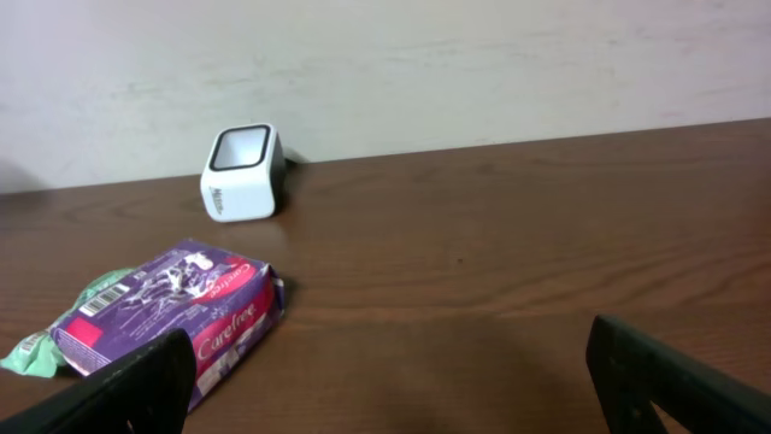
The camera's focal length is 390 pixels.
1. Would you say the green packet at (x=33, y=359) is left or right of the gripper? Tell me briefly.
Should be left.
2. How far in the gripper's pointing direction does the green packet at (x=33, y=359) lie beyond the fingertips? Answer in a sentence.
The green packet at (x=33, y=359) is 0.157 m ahead.
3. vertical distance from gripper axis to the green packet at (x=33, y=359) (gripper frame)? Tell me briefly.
Around 0.159 m down, I think.
